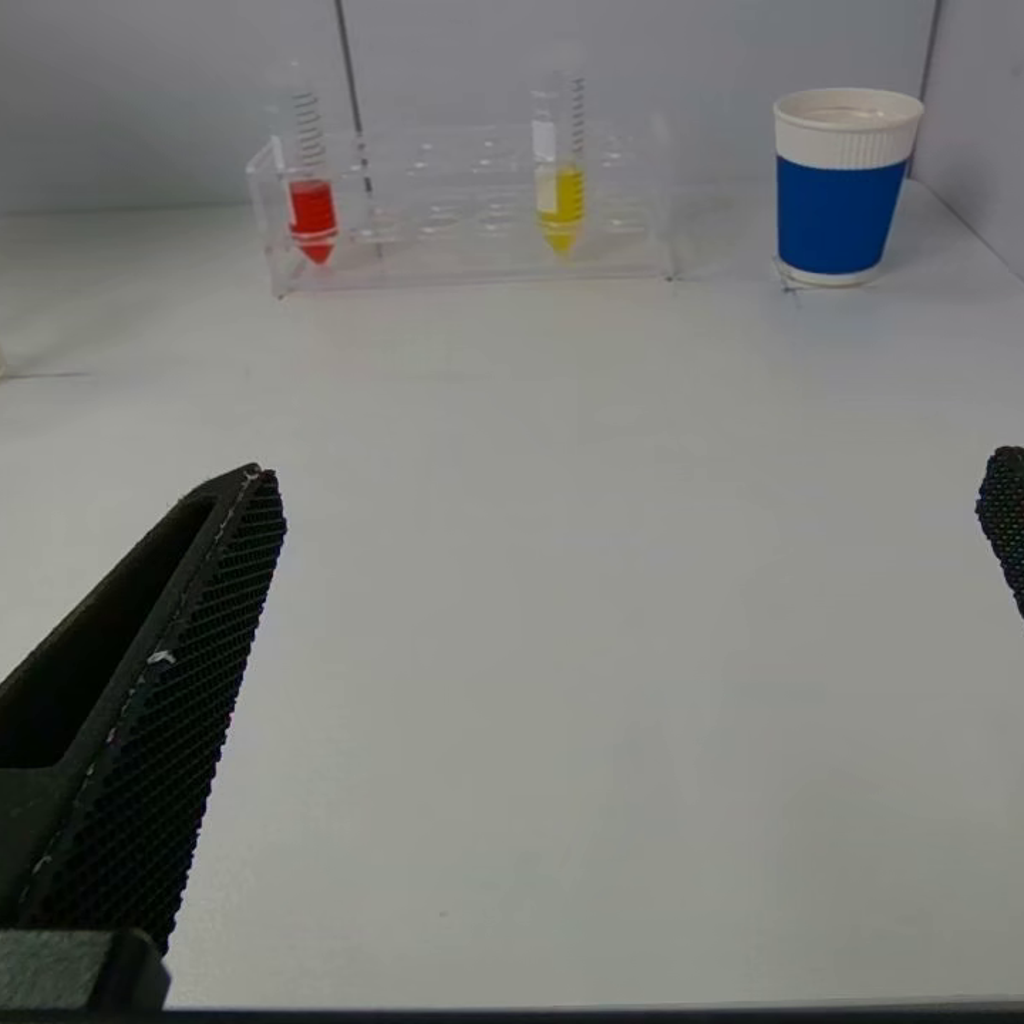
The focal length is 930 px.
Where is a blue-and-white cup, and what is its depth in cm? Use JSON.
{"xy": [846, 130], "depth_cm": 46.3}
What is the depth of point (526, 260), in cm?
55.3
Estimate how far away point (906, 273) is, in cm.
53.8
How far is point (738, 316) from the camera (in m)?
0.502
